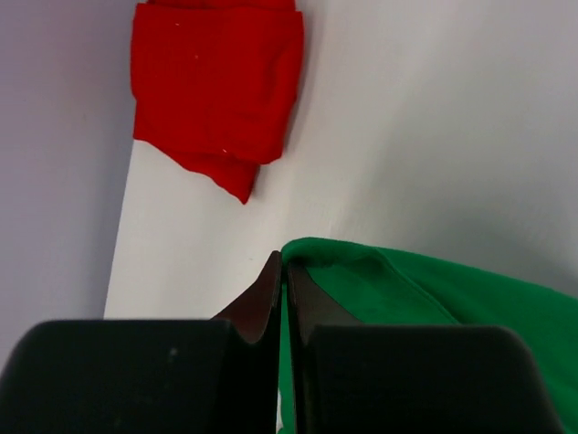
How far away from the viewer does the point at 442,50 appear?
29.9cm

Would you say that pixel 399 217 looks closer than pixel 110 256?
Yes

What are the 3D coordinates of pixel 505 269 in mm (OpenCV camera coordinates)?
(178, 44, 291)

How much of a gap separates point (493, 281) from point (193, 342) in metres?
0.222

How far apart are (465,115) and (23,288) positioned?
0.564 m

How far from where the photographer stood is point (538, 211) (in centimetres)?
27.6

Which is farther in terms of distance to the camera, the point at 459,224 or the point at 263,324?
the point at 459,224

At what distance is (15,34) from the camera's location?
368 millimetres

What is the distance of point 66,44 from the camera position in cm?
40.9

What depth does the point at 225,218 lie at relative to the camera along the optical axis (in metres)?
0.429

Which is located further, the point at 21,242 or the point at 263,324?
the point at 21,242

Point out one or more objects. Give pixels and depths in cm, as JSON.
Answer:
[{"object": "red shirt", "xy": [218, 80], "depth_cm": 36.5}]

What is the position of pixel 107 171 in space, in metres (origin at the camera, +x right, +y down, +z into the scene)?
(-0.260, -0.065, 0.512)

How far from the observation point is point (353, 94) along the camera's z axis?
1.115 feet

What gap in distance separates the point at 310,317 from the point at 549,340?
0.673 ft

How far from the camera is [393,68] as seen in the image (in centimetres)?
32.0

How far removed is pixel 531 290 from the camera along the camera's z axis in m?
0.208

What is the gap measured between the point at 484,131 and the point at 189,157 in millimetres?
309
